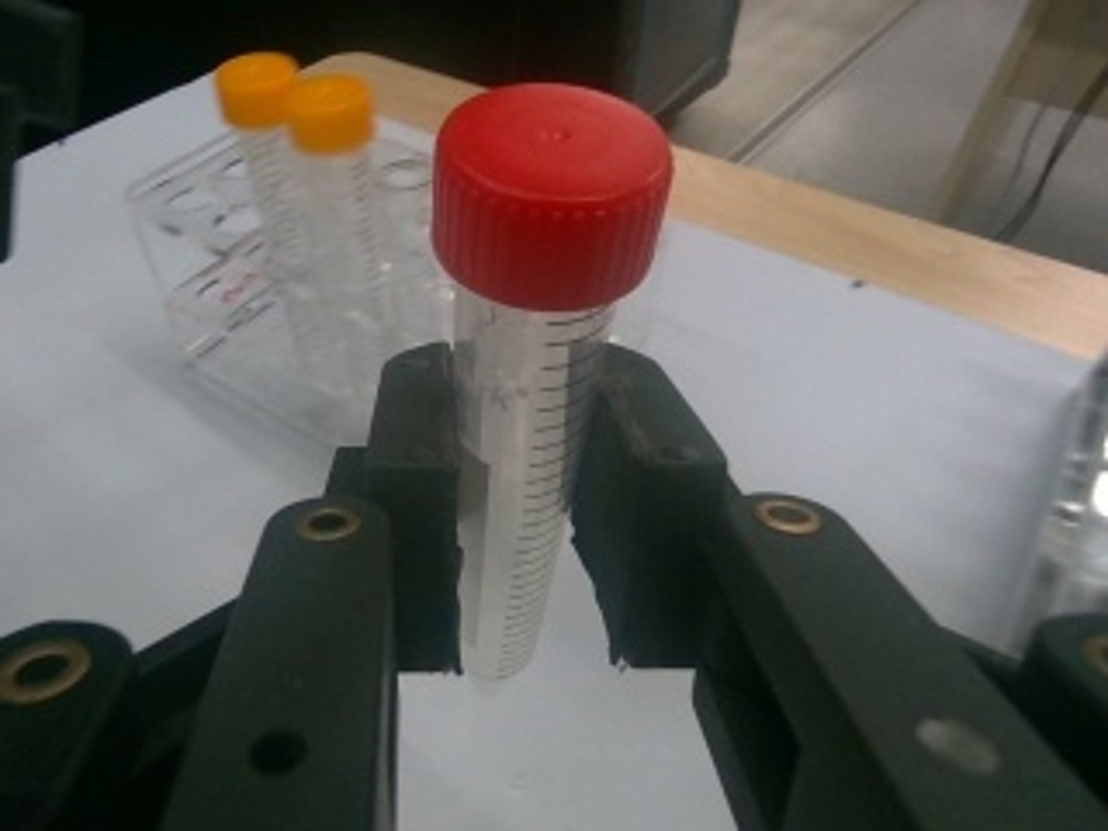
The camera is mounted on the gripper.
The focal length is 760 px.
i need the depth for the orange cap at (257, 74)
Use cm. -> 18.3cm
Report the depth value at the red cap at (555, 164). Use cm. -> 5.8cm
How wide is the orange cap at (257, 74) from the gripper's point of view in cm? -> 1.7cm
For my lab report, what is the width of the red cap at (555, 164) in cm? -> 1.8cm
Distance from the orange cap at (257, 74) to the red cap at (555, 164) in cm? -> 15.1cm
